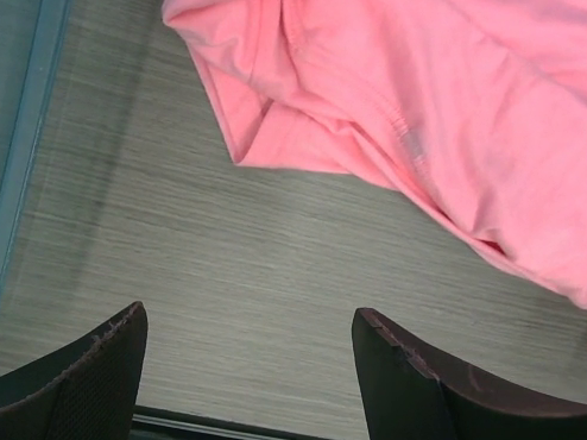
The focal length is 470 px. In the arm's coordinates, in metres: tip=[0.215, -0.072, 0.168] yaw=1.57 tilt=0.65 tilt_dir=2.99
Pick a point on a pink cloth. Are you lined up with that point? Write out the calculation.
Pink cloth: pixel (478, 93)
Spot straight below the gripper: (226, 230)
Gap right in the picture: about 0.145 m
Gap up in the picture: about 0.084 m
Picture right, in the arm's axes = (cos(yaw), sin(yaw)) = (cos(1.57), sin(1.57)) = (0.001, 1.000)
Picture up, in the arm's axes = (-sin(yaw), cos(yaw)) = (-1.000, 0.001)
Move = gap right * picture right + gap up * picture up = 0.145 * (0.001, 1.000) + 0.084 * (-1.000, 0.001) = (-0.084, 0.145) m
Goal = tip + move = (0.215, -0.072) + (-0.084, 0.145) = (0.131, 0.073) m
Distance to move = sqrt((-0.084)^2 + 0.145^2) = 0.168 m
Lined up (within 0.02 m)? 0.168 >= 0.02, so no
